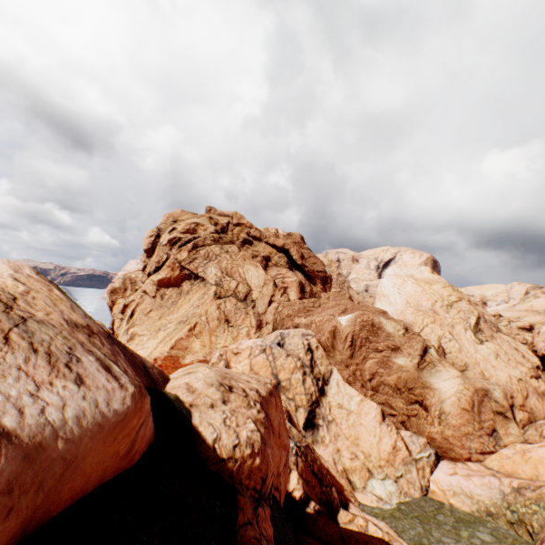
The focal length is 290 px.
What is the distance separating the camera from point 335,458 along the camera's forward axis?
2275 cm

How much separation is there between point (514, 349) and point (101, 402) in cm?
4207

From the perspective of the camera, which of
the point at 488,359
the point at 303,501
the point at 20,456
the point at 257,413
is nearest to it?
the point at 20,456

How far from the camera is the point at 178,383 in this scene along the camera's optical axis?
8161mm

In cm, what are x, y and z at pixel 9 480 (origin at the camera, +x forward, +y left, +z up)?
(264, 236, -187)

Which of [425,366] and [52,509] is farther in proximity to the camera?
[425,366]

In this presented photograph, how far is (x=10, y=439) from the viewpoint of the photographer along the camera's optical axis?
282 cm

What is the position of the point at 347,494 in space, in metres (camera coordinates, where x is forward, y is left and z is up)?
(19.49, -5.14, -15.19)

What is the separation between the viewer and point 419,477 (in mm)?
22173

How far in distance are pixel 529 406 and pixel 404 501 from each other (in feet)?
55.0

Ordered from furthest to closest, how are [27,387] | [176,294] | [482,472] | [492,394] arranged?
[176,294], [492,394], [482,472], [27,387]

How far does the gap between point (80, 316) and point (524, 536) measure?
27.3m

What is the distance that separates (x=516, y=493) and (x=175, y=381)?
24.1 meters

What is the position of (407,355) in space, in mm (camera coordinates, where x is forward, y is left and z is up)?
(26994, -12767, -7914)

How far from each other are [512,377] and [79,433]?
36951mm

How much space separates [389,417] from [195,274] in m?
28.1

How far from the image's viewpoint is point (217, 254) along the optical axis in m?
40.9

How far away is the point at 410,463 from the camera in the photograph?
74.4 feet

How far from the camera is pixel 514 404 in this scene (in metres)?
26.7

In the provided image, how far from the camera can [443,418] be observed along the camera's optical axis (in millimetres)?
24389

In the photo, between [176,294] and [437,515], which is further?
[176,294]

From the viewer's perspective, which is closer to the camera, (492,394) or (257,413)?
(257,413)

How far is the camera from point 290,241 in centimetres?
5588
